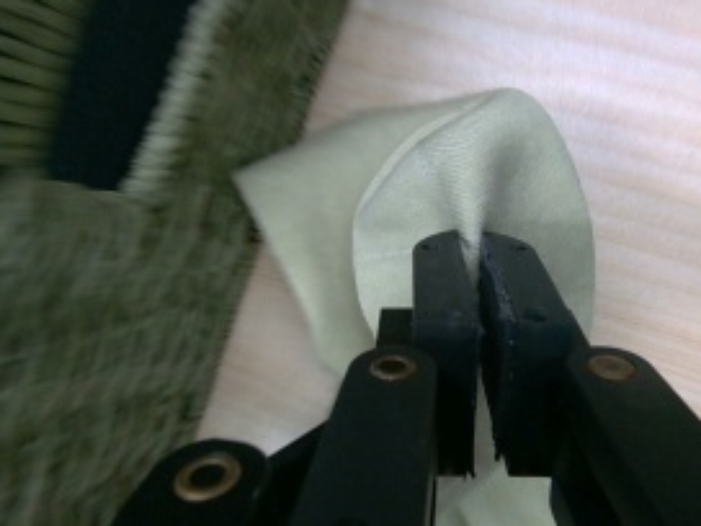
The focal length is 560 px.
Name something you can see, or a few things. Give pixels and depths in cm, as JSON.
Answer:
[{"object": "basket", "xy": [29, 362], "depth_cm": 10.4}, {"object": "pale yellow-green cloth", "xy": [480, 168], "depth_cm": 13.2}]

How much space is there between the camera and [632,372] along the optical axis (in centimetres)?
6.9

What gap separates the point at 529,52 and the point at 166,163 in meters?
0.114

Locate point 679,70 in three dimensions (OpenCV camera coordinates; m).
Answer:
(0.100, -0.059, 0.157)

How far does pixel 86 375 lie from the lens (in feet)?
0.400

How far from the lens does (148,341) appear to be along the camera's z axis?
14.0 cm

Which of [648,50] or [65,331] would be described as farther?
[648,50]

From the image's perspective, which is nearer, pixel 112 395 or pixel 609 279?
pixel 112 395

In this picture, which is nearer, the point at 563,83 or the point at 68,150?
the point at 563,83

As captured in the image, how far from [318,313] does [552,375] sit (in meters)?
0.097

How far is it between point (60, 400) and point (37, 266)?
0.109ft

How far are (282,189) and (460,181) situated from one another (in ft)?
0.159

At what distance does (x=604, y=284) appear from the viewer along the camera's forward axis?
0.161 metres

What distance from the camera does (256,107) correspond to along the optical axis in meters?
0.147

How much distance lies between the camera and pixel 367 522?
0.050 m

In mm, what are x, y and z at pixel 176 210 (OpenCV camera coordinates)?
(-38, -12, 130)

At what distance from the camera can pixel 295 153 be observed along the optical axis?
0.514 ft

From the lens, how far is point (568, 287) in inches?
5.99
